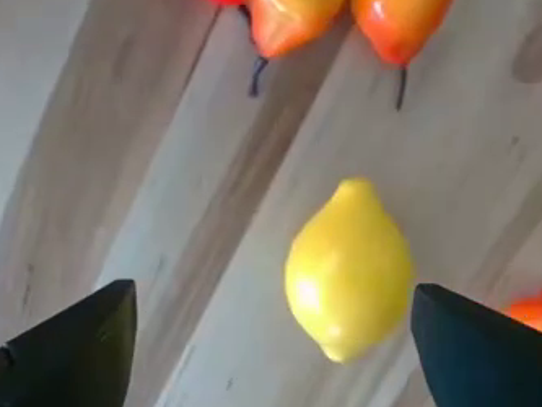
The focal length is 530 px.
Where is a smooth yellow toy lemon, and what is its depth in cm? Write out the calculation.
Location: (350, 272)
Endpoints: (311, 217), (390, 336)
Apparent size = sqrt((390 - 311)^2 + (336 - 217)^2) = 143 px
True size: about 4.9 cm
Distance = focal length * true size / apparent size = 530 * 4.9 / 143 = 18.2 cm
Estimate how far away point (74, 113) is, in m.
0.197
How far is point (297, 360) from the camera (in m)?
0.216
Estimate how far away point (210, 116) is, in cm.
19.7
